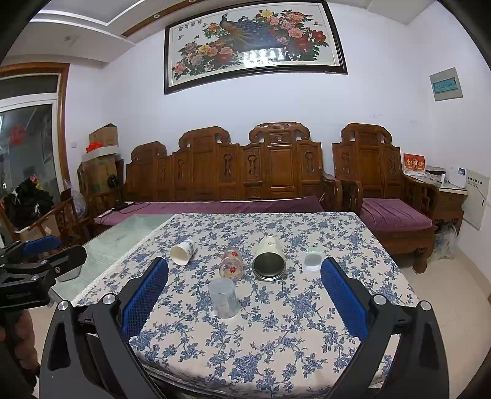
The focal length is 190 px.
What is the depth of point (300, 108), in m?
1.43
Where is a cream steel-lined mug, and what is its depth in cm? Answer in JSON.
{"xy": [269, 259], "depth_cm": 50.8}
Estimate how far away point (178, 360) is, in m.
0.26
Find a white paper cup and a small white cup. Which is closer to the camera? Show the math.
White paper cup: pixel (183, 252), depth ≈ 57.3 cm
Small white cup: pixel (313, 259), depth ≈ 49.4 cm
Depths: 49.4 < 57.3
Closer to the camera: small white cup
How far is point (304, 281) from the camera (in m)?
0.47
